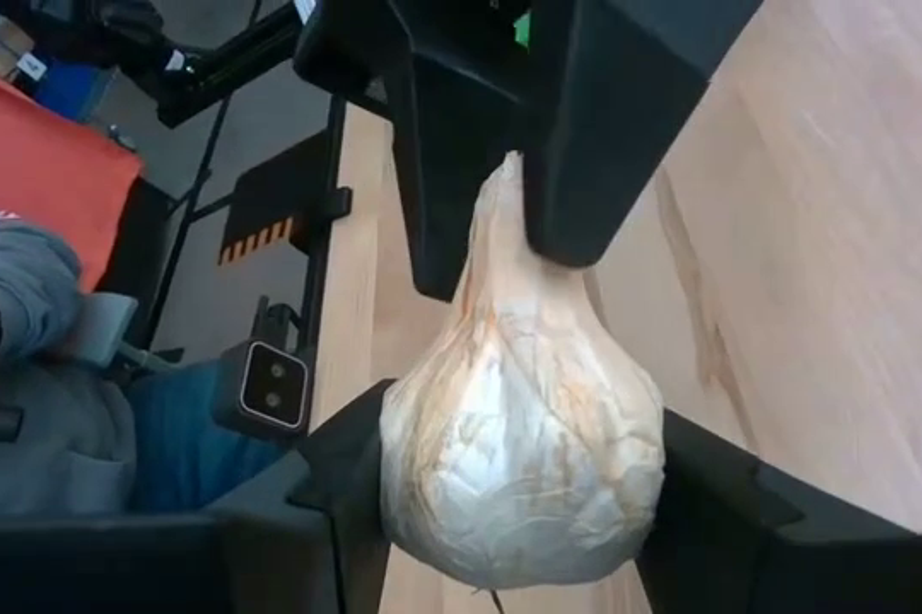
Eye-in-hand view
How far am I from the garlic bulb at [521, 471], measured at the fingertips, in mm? 37
